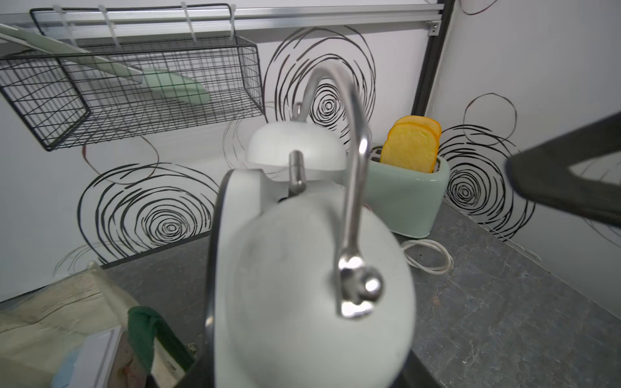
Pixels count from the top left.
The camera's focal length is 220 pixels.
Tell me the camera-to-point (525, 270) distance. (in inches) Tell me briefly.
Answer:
The range from the camera to point (525, 270) is 17.7 inches.
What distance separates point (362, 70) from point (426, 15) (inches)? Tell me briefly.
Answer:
Measured in 3D, the distance from point (362, 70) to point (426, 15) is 7.4 inches.
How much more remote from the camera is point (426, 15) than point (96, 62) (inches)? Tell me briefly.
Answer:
The distance from the camera to point (426, 15) exceeds that to point (96, 62) by 9.6 inches.
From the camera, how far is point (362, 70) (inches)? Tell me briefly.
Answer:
Point (362, 70) sits 22.3 inches from the camera.
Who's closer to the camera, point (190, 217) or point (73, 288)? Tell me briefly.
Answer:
The nearer to the camera, of point (190, 217) and point (73, 288), is point (73, 288).
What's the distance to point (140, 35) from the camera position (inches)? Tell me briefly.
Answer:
Looking through the camera, point (140, 35) is about 13.3 inches away.
